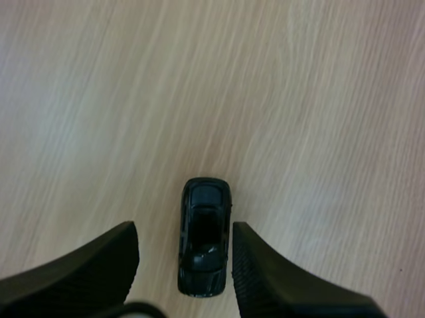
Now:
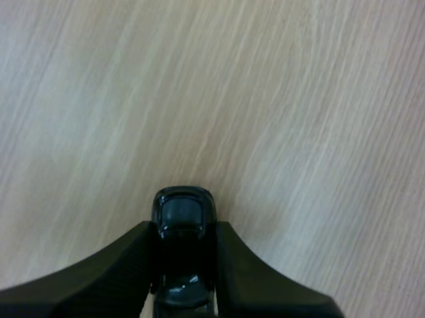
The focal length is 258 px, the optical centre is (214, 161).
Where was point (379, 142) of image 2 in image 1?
[350, 134]
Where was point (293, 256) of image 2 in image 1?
[286, 230]
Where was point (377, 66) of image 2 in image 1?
[343, 74]
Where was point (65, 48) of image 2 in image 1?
[98, 75]
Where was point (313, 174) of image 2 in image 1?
[298, 163]
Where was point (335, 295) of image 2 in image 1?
[323, 261]
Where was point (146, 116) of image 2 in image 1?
[163, 123]
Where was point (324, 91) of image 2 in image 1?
[302, 96]
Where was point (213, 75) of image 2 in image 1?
[213, 89]
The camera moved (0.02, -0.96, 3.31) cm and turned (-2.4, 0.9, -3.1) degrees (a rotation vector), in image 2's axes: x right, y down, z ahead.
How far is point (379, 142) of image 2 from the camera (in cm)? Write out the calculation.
Match in image 1: (350, 134)
Lens distortion: small
Without the rotation = (350, 134) rotated by (2.4, -0.9, 3.1) degrees = (347, 131)
Parallax in x = 347 - 379 = -32 px
Pixels from centre = 347 - 214 = 133 px
Depth = (focal length * move right - pixels from centre * move ahead) / parallax = (258 * 0.02 - 133 * 3.31) / (-32) = (5.16 - 440.23) / (-32) = -435.07 / (-32) = 13.6 cm
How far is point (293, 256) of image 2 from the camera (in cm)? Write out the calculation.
Match in image 1: (286, 230)
Lens distortion: small
Without the rotation = (286, 230) rotated by (2.4, -0.9, 3.1) degrees = (277, 222)
Parallax in y = 222 - 256 = -34 px
Pixels from centre = 222 - 161 = 61 px
Depth = (focal length * move down - pixels from centre * move ahead) / parallax = (258 * (-0.96) - 61 * 3.31) / (-34) = (-247.68 - 201.91) / (-34) = -449.59 / (-34) = 13.2 cm
